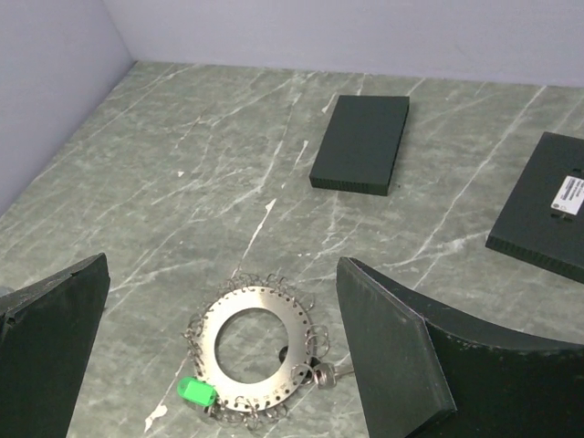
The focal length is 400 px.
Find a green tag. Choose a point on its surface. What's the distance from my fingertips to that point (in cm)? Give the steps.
Where the fingertips would meet: pixel (222, 267), depth ≈ 14.9 cm
Green tag: pixel (196, 393), depth ≈ 42.2 cm
Ahead = object depth - fingertip depth = 42.2 - 14.9 = 27.3 cm
Right of the fingertips ≈ -3.8 cm
Down from the fingertips ≈ 17.0 cm
Straight-line distance = sqrt(ahead^2 + right^2 + down^2) = sqrt(27.3^2 + (-3.8)^2 + 17.0^2) = 32.4 cm
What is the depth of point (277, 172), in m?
0.58
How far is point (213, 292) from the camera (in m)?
0.50
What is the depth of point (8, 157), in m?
0.76
